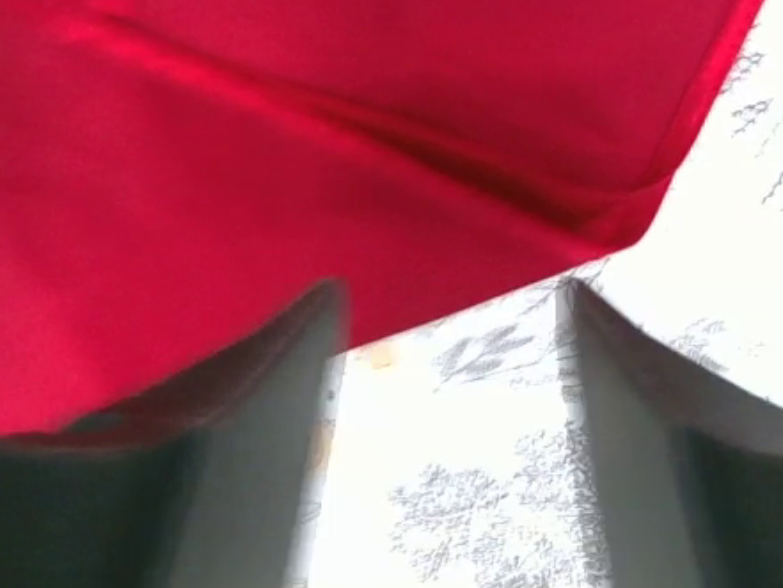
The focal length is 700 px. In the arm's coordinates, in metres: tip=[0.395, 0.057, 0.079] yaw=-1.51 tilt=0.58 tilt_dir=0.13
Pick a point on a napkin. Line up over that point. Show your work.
Napkin: at (331, 38)
Spot straight below the gripper: (462, 208)
Offset right in the image ≈ -0.037 m
Offset up in the image ≈ 0.050 m
Image right, in the arm's axes = (cos(yaw), sin(yaw)) = (cos(-1.51), sin(-1.51)) = (0.061, -0.998)
Image up, in the arm's axes = (-sin(yaw), cos(yaw)) = (0.998, 0.061)
Move = offset right × image right + offset up × image up = -0.037 × (0.061, -0.998) + 0.050 × (0.998, 0.061) = (0.048, 0.040) m
Goal = tip + move = (0.395, 0.057) + (0.048, 0.040) = (0.443, 0.097) m
Length of the move = √(0.048² + 0.040²) = 0.062 m
Already lined up (within 0.02 m)? 0.062 ≥ 0.02, so no
